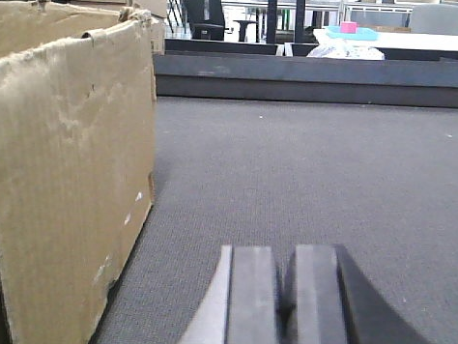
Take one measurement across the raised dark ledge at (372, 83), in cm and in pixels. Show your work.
True span ≈ 8.1 cm
Endpoints: (372, 104), (373, 61)
Apparent span = √((373 - 372)² + (104 - 61)²) = 43 px
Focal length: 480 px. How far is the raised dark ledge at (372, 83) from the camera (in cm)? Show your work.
Depth = focal length × true span / apparent span = 480 × 8.1 / 43 = 90.4 cm
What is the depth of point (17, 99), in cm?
19.0
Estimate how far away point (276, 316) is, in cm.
8.6
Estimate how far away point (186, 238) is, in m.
0.437
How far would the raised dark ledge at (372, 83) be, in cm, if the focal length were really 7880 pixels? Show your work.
Depth = focal length × true span / apparent span = 7880 × 8.1 / 43 = 1484.4 cm
